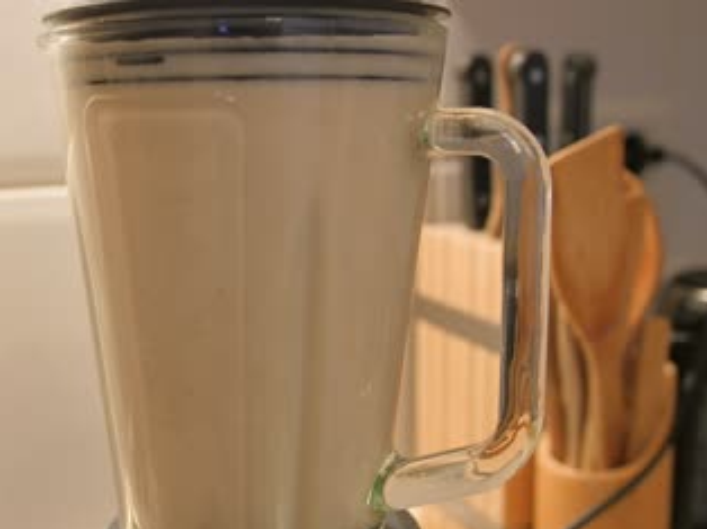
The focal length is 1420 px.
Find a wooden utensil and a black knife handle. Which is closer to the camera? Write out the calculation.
Wooden utensil: at (595, 280), depth ≈ 69.5 cm
Black knife handle: at (478, 165), depth ≈ 79.7 cm
Depths: 69.5 < 79.7
Closer to the camera: wooden utensil
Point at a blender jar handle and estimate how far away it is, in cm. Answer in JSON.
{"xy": [514, 316], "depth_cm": 55.2}
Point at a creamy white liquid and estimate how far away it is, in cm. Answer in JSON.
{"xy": [251, 296], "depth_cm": 52.0}
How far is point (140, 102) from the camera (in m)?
0.505
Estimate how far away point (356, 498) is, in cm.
56.0
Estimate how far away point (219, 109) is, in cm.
50.1
